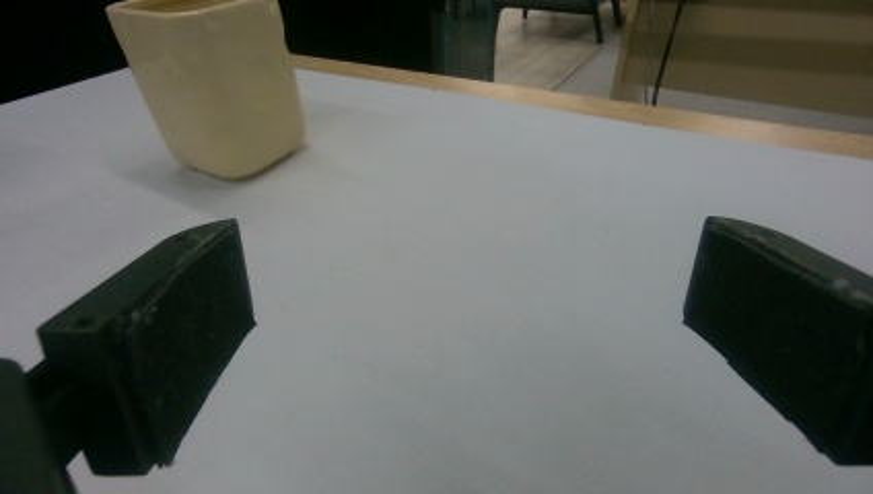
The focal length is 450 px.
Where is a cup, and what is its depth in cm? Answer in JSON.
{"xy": [204, 48], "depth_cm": 26.1}
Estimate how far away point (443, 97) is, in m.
0.441
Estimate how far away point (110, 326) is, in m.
0.057
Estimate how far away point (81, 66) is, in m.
0.851
